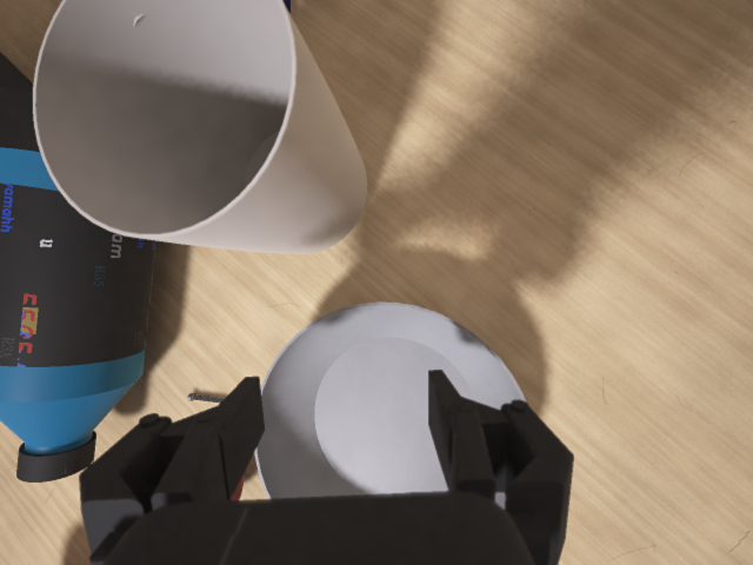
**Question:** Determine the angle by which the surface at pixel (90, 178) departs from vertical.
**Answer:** ~0 degrees

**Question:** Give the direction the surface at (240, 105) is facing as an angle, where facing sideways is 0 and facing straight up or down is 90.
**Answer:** ~3 degrees

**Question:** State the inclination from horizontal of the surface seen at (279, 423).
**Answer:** ~55 degrees

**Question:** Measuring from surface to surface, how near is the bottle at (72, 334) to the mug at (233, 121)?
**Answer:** ~3 centimetres

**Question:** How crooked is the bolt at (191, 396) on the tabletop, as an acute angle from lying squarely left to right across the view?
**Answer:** ~3 degrees

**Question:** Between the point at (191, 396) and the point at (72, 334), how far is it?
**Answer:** ~7 centimetres

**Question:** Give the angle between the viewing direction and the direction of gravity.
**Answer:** ~11 degrees

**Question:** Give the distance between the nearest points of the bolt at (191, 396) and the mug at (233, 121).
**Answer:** ~9 centimetres

